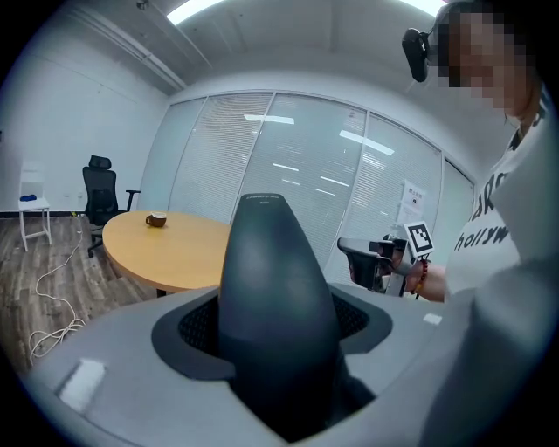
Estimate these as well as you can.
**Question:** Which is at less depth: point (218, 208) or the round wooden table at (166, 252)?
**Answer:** Looks like the round wooden table at (166, 252).

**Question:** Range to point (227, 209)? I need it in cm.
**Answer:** About 137.5 centimeters from the camera.

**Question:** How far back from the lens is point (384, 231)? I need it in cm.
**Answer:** The depth is 105.1 centimeters.

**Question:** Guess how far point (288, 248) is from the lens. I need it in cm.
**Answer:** I'd estimate 9.6 centimeters.

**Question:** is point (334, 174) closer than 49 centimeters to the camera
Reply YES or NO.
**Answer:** NO

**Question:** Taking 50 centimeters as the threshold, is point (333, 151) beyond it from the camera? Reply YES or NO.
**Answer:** YES

